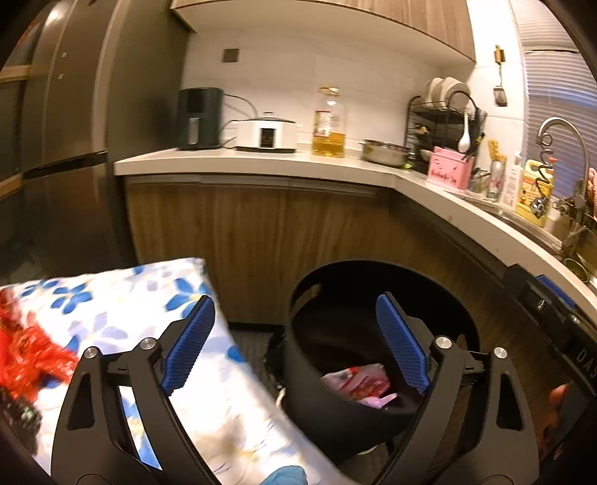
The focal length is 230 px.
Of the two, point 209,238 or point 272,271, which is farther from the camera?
point 272,271

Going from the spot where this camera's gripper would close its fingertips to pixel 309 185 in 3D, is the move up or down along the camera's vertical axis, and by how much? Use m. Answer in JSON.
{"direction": "up", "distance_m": 0.197}

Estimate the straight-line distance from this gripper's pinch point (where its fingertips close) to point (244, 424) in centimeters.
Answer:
15.5

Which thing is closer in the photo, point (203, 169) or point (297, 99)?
point (203, 169)

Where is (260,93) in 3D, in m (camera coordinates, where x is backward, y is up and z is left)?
(-1.020, 0.763, 0.187)

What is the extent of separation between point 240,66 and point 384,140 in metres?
0.92

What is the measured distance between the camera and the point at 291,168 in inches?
25.97

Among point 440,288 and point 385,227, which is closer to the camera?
point 440,288

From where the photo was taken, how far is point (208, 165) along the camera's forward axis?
0.64 m

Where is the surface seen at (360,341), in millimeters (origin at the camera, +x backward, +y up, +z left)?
(-340, -175, -107)

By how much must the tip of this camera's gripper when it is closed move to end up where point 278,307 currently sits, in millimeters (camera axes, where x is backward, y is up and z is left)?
(-776, -254, 70)

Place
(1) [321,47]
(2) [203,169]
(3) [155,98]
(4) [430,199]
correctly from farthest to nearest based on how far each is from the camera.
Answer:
(1) [321,47]
(3) [155,98]
(2) [203,169]
(4) [430,199]

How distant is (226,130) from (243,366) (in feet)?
3.68

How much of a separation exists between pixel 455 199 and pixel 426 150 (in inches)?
28.52

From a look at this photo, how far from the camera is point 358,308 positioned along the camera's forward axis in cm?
32.9

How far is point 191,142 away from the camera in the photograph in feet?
2.75

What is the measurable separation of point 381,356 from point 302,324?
6.83 inches

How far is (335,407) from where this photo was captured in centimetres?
13.7

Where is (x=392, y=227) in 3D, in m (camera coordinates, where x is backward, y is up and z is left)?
(-0.725, 0.035, -0.329)

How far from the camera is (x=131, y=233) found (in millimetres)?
731

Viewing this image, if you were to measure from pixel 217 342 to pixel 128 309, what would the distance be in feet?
0.52

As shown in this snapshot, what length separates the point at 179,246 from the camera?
0.76 m

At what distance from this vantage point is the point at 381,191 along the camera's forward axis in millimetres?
719

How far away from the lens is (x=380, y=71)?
3.222ft

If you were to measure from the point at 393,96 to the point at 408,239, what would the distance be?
37.74 inches

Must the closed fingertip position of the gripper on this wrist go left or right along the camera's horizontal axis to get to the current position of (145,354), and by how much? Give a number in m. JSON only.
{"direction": "left", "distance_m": 0.052}

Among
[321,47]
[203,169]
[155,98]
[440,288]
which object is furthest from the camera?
[321,47]
